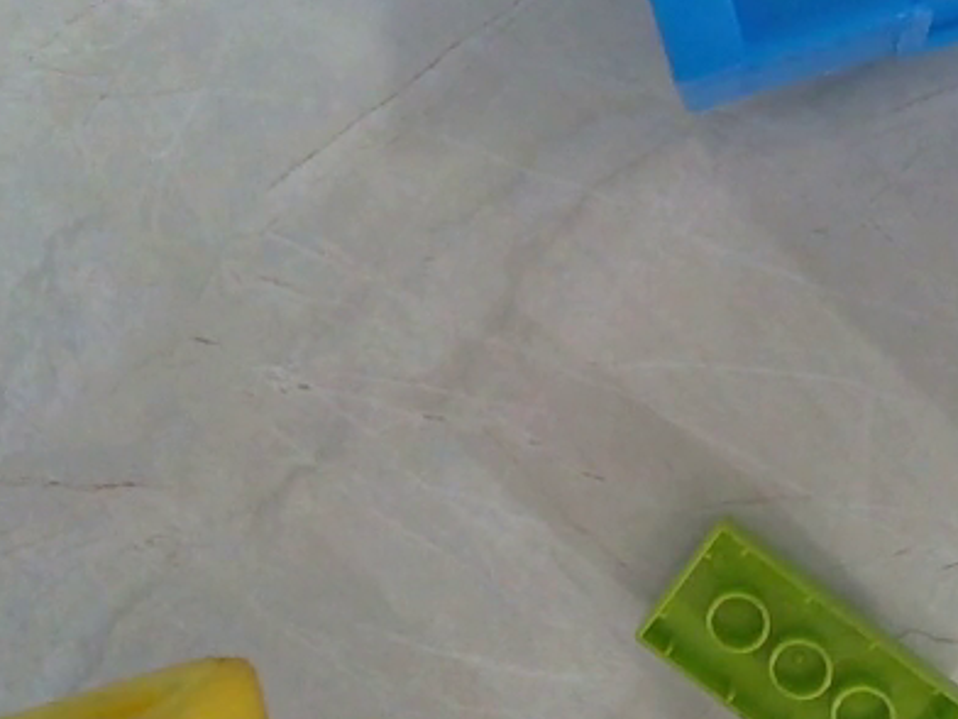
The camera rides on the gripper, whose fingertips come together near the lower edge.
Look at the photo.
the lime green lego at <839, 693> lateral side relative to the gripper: right
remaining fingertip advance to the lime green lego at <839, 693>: 7.8 cm
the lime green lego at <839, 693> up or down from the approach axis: down
